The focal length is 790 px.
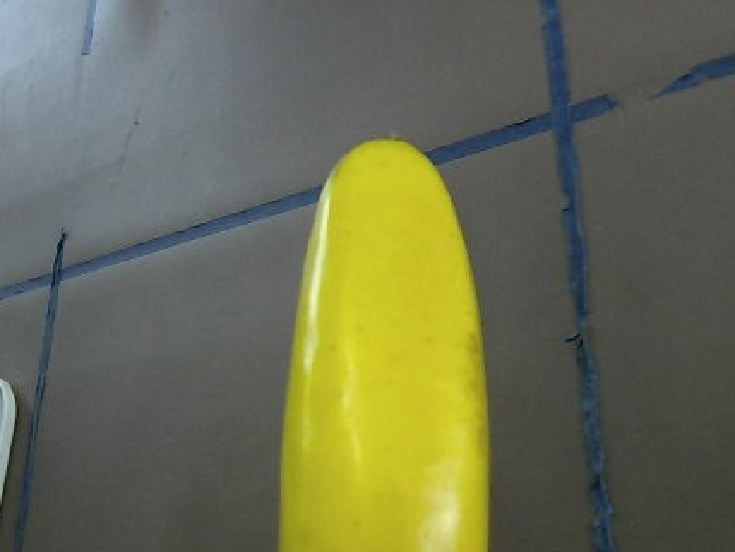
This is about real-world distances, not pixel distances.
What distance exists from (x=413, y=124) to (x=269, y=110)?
0.116m

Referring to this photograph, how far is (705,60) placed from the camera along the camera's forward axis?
0.368 m

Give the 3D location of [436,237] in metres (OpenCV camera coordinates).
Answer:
(0.013, -0.008, 0.157)

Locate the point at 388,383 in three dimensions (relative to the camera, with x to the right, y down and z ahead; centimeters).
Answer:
(0.3, 1.8, 13.5)

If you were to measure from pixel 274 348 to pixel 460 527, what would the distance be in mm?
334

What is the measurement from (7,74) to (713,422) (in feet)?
2.268

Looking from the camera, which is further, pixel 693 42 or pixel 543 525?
pixel 693 42

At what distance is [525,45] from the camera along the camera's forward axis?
1.387 ft

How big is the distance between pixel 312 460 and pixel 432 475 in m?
0.020

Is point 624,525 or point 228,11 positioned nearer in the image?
point 624,525

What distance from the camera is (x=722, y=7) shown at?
37.1cm

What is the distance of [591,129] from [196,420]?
0.901ft

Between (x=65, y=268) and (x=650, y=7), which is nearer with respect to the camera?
(x=650, y=7)

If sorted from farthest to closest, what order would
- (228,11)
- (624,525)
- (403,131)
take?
(228,11), (403,131), (624,525)

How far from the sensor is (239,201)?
510 mm

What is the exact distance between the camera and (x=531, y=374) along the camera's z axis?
366 mm

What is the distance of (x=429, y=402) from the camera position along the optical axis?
0.134m

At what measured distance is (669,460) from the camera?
32.4 centimetres

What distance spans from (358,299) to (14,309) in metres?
0.554

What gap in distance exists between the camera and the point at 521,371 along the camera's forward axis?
0.369 meters

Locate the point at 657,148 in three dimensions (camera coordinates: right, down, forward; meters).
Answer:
(0.129, -0.057, 0.367)

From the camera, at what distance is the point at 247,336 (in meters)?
0.469

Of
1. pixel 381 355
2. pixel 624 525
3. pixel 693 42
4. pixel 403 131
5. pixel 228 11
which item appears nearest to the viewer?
pixel 381 355
